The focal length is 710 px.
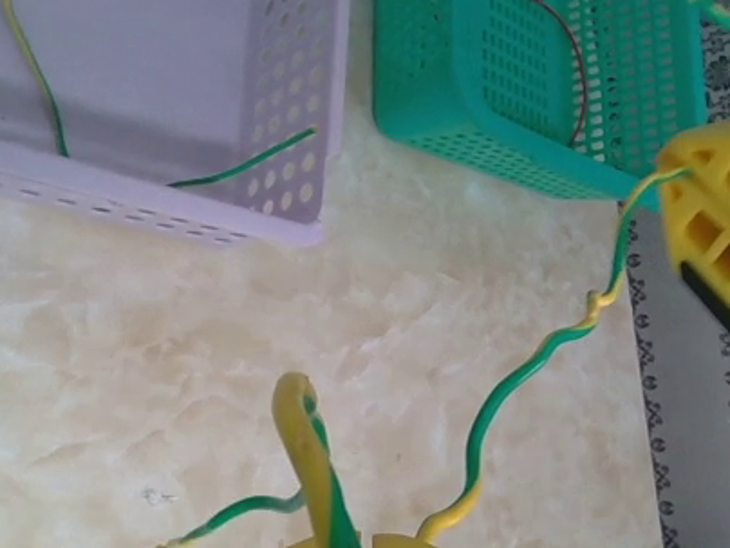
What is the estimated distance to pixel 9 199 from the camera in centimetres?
30.6

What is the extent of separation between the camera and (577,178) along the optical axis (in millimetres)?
410

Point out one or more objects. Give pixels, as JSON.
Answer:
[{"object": "green-and-yellow cable", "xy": [535, 362]}]

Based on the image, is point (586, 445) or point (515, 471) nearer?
point (515, 471)

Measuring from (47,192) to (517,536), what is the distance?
36.3 cm

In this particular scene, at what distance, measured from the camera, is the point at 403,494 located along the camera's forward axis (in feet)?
1.372

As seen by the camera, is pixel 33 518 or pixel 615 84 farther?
pixel 615 84

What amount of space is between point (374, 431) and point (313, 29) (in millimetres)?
221

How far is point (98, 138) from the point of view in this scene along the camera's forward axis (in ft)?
1.099

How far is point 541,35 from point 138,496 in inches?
18.37

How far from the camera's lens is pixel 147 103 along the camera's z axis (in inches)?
13.93

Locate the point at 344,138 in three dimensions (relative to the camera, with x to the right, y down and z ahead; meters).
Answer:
(-0.013, -0.082, 0.437)

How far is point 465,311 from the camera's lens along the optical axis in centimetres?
47.9

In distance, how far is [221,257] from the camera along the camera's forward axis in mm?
368

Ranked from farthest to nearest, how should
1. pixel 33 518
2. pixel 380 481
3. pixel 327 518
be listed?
pixel 380 481 → pixel 33 518 → pixel 327 518

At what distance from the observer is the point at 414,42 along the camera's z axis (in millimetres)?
411

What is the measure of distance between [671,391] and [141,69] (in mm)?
546

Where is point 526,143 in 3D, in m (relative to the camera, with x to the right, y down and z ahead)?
(0.085, -0.068, 0.378)
